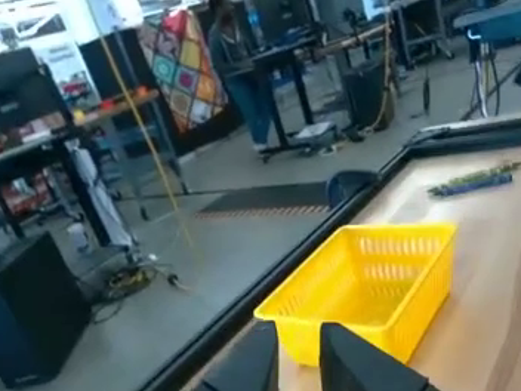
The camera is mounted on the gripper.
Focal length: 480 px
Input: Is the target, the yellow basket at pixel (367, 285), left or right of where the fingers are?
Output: Right, judging by the image.
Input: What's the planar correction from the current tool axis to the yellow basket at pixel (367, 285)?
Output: Shift 9.5 centimetres right and 12.3 centimetres down.
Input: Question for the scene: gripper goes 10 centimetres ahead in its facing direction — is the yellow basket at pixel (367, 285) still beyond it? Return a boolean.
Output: True
